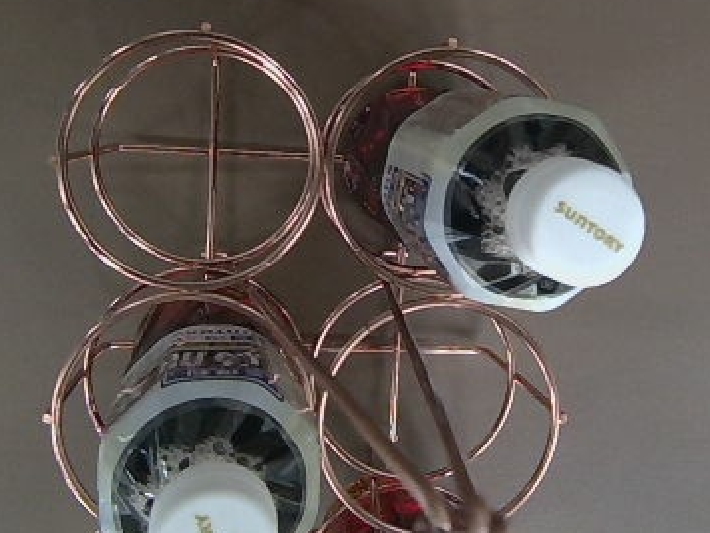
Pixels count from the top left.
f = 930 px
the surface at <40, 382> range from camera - 44.0 cm
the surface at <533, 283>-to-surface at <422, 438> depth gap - 20.4 cm
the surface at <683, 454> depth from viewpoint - 45.7 cm
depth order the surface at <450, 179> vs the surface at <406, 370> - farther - the surface at <406, 370>
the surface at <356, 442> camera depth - 44.6 cm
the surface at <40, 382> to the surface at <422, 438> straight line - 18.0 cm
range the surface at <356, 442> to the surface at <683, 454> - 16.1 cm
